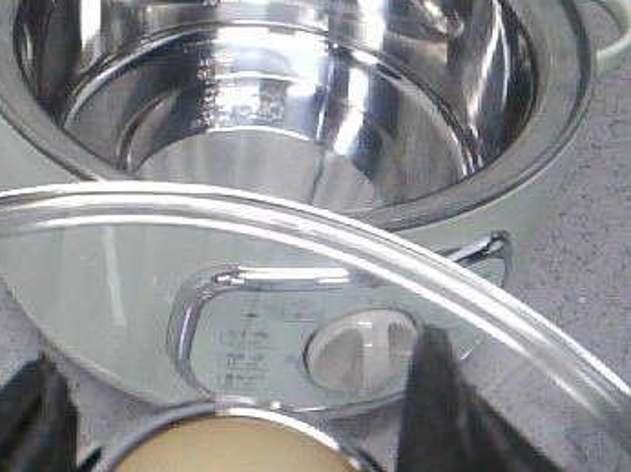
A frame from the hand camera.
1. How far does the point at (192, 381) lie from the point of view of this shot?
Roughly 12.2 inches.
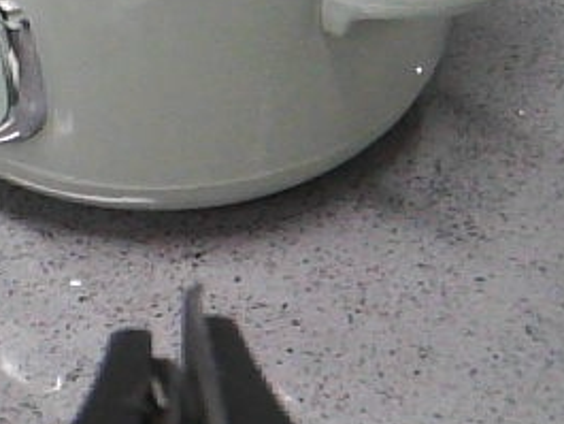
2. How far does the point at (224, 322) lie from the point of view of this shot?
Roughly 4.5 inches.
